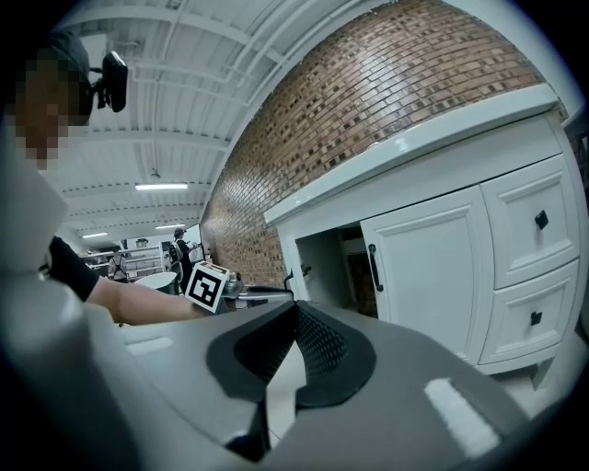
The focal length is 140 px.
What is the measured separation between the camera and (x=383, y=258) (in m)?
0.308

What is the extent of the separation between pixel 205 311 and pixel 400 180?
0.485 metres

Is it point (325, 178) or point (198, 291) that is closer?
point (198, 291)

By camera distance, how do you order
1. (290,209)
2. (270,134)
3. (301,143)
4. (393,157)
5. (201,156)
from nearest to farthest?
(393,157), (290,209), (301,143), (270,134), (201,156)

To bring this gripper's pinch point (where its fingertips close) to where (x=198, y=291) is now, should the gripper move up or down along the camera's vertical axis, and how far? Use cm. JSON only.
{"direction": "down", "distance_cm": 4.6}

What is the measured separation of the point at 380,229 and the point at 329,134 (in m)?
0.845

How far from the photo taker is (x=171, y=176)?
7.768 feet

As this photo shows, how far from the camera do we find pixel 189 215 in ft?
11.916

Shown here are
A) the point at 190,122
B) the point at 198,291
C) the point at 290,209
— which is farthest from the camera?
the point at 190,122

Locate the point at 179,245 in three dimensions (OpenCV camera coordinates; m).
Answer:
(-3.193, 0.319, 3.130)

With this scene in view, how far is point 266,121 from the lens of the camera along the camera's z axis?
132.2 cm

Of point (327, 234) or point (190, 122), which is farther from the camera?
point (190, 122)

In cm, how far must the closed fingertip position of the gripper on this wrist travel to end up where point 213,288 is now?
16.9

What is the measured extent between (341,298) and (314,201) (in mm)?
567

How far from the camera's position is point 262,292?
0.252 metres

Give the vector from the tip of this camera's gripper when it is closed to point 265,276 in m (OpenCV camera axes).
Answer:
(-0.359, 0.460, 1.491)

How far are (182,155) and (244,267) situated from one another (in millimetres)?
2407

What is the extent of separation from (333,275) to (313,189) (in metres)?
0.475

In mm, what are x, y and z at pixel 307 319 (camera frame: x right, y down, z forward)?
(8, 59, 86)

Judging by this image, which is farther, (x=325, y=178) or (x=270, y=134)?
(x=270, y=134)

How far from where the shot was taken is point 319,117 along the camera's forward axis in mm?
853

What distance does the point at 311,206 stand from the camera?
463 mm

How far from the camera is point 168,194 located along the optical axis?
2791 mm

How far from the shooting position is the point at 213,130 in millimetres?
1766

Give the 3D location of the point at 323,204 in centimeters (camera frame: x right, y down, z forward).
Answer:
(8.6, -9.1, 42.9)

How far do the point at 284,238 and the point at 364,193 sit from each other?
1.152 feet

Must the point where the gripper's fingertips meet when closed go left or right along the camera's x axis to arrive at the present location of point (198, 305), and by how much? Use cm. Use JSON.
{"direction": "left", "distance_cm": 17.2}
